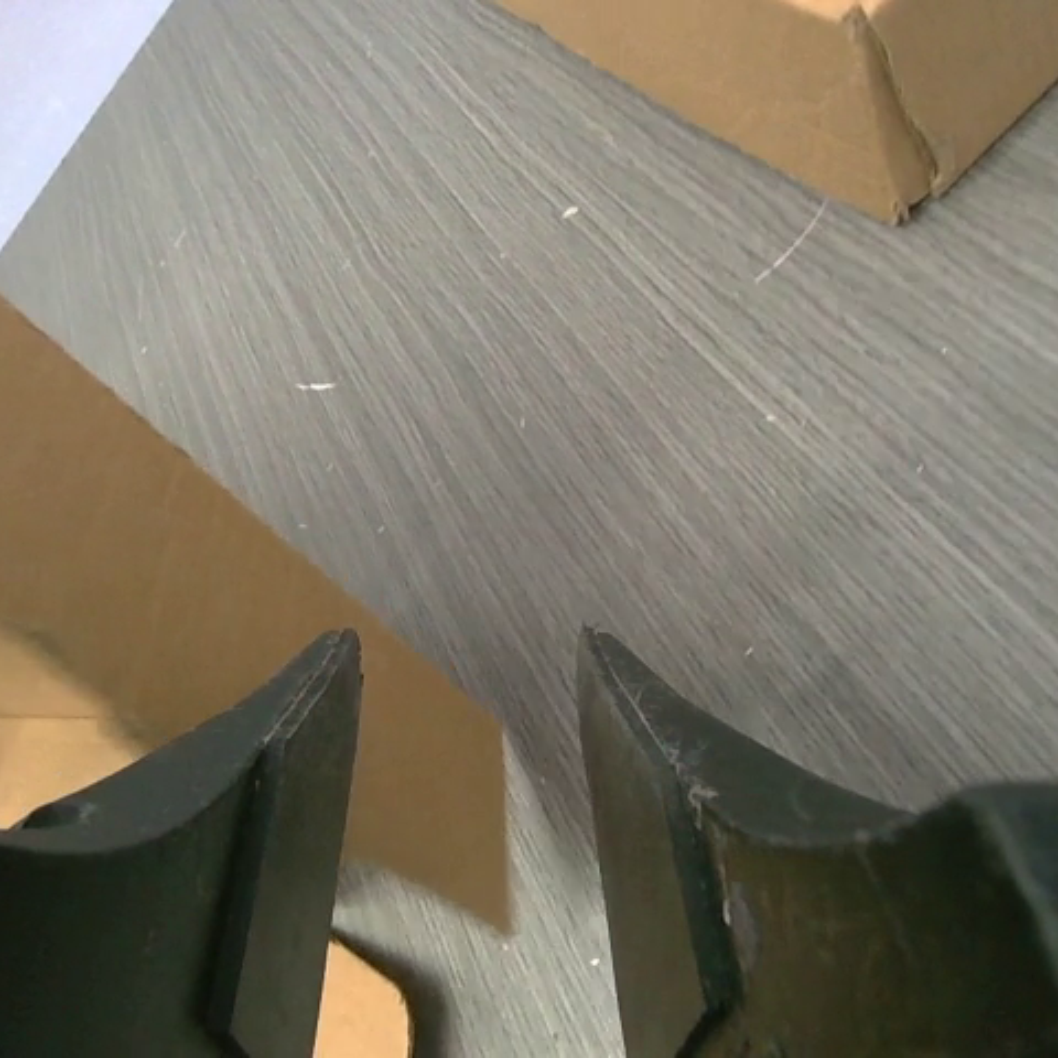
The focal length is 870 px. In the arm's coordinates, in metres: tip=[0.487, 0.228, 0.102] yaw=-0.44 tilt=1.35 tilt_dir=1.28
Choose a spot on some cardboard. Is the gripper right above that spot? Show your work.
Cardboard: pixel (873, 100)
Going straight down, the gripper lands at: (656, 732)
Error right in the image ~ 0.082 m
Error up in the image ~ 0.112 m
Image right, in the arm's axes = (cos(yaw), sin(yaw)) = (cos(-0.44), sin(-0.44)) = (0.905, -0.426)
Image up, in the arm's axes = (-sin(yaw), cos(yaw)) = (0.426, 0.905)
Move = error right * image right + error up * image up = 0.082 * (0.905, -0.426) + 0.112 * (0.426, 0.905) = (0.122, 0.066) m
Target = tip + move = (0.487, 0.228) + (0.122, 0.066) = (0.609, 0.294) m
Distance to move = sqrt(0.122**2 + 0.066**2) = 0.139 m
Lined up (within 0.02 m)? 0.139 >= 0.02, so no
